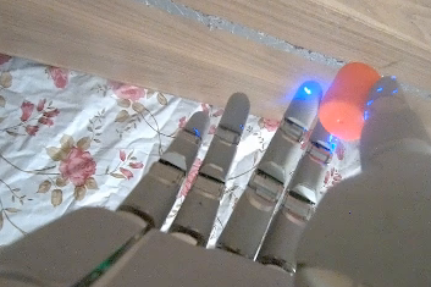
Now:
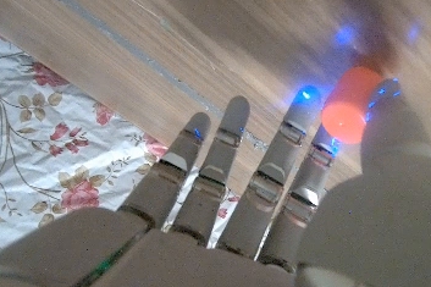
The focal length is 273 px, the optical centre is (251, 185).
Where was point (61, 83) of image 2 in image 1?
[3, 61]
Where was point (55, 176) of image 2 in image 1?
[44, 153]
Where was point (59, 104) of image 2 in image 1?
[12, 83]
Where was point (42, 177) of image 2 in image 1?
[32, 159]
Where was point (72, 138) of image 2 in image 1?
[42, 112]
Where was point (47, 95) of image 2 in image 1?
out of view
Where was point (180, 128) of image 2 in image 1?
[135, 51]
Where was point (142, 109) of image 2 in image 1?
[91, 47]
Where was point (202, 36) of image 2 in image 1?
out of view
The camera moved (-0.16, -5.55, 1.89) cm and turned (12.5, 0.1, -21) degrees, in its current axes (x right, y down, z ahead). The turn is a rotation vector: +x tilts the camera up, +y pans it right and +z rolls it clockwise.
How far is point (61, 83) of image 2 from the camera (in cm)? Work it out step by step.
Match in image 1: (3, 61)
Lens distortion: small, but non-square pixels can throw off triangulation
Depth ≈ 45.8 cm
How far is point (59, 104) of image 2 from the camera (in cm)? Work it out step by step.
Match in image 1: (12, 83)
Lens distortion: small, but non-square pixels can throw off triangulation
Depth ≈ 45.4 cm
